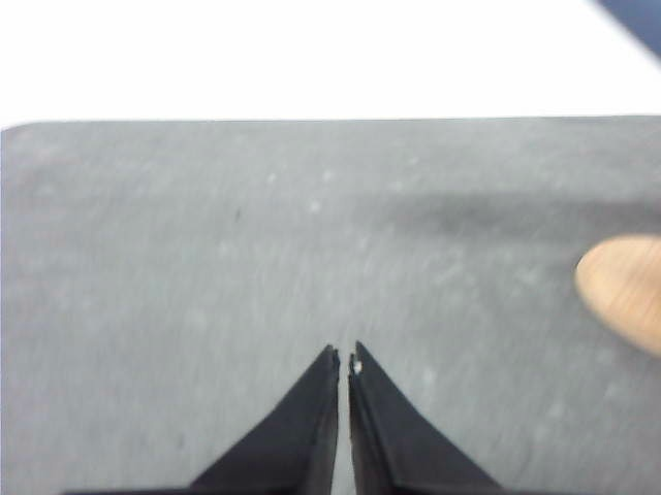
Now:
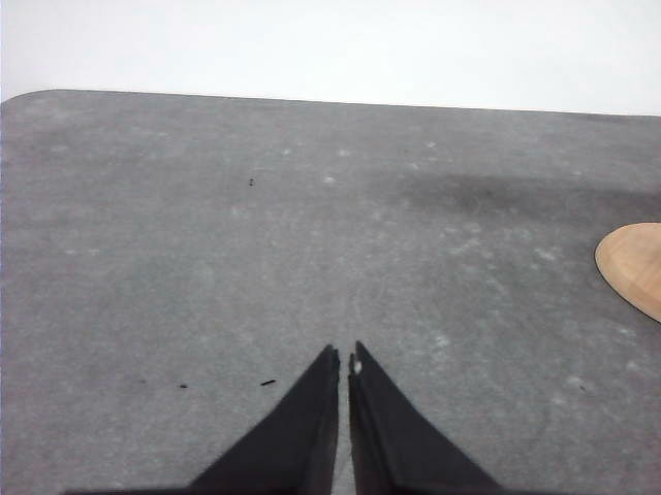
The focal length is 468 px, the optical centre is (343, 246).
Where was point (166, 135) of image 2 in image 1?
[152, 167]
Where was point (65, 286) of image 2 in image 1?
[62, 342]
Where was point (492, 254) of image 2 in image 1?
[475, 279]
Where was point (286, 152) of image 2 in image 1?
[271, 178]
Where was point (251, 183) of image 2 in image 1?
[238, 215]
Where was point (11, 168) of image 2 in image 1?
[0, 214]
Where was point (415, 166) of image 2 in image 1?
[399, 186]
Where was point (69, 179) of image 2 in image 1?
[58, 224]
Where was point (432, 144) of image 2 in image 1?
[414, 161]
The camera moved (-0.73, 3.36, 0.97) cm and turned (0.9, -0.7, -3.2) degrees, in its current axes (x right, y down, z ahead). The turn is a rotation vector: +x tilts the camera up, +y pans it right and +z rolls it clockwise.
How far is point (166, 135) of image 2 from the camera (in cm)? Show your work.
In image 1: (152, 167)
Lens distortion: small
With the camera's turn undone = (152, 167) rotated by (-0.9, 0.7, 3.2) degrees = (164, 165)
Disparity in y = 165 − 135 = 30 px
Pixels from centre = 165 − 246 = -81 px
Depth = (focal length × move down − pixels from centre × move ahead) ÷ disparity = (468 × 3.36 − (-81) × 0.97) ÷ 30 = (1572.48 − (-78.57)) ÷ 30 = 1651.05 ÷ 30 = 55.0 cm
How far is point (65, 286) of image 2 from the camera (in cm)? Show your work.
In image 1: (62, 342)
Lens distortion: small
With the camera's turn undone = (62, 342) rotated by (-0.9, 0.7, 3.2) degrees = (64, 333)
Disparity in y = 333 − 286 = 47 px
Pixels from centre = 333 − 246 = 87 px
Depth = (focal length × move down − pixels from centre × move ahead) ÷ disparity = (468 × 3.36 − 87 × 0.97) ÷ 47 = (1572.48 − 84.39) ÷ 47 = 1488.09 ÷ 47 = 31.7 cm
